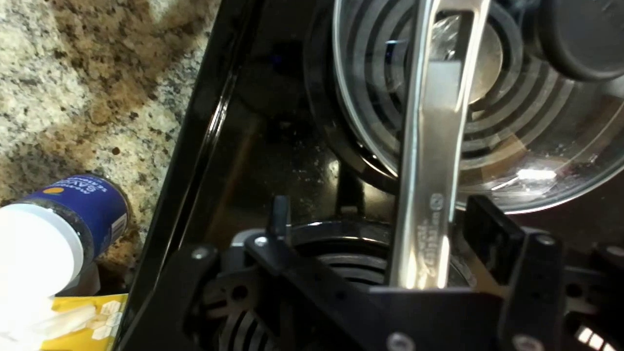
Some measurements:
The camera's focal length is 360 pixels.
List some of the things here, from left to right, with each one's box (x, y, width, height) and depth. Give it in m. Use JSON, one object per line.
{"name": "blue seasoning bottle", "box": [0, 175, 129, 121], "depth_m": 0.230}
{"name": "yellow packet", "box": [41, 294, 87, 57], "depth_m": 0.299}
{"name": "black stove", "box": [121, 0, 503, 350], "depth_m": 0.236}
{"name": "glass pot lid", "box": [332, 0, 292, 213], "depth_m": 0.229}

